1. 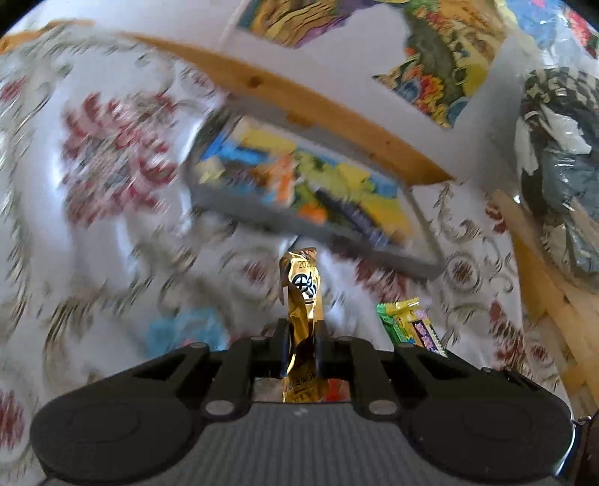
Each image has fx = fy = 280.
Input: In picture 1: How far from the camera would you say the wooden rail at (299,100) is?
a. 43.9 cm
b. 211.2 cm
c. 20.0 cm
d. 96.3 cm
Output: a.
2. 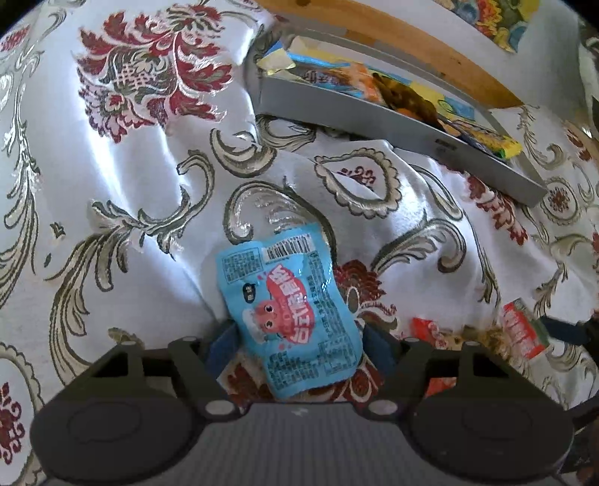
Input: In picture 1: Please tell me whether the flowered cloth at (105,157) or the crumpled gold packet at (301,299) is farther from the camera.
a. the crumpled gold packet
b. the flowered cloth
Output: b.
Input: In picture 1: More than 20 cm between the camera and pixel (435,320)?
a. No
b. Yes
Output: b.
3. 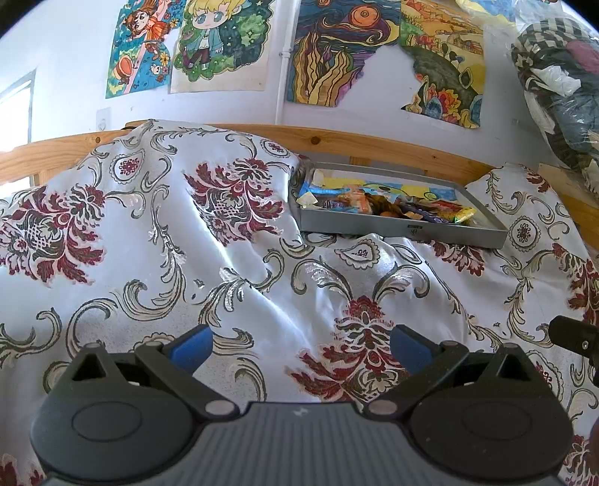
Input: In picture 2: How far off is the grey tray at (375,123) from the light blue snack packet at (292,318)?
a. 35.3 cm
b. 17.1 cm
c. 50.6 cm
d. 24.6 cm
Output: b.
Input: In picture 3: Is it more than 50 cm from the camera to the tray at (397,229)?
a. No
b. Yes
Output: a.
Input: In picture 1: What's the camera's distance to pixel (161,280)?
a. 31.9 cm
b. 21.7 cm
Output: b.
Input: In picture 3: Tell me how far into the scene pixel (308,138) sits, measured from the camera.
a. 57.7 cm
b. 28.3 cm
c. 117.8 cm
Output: a.
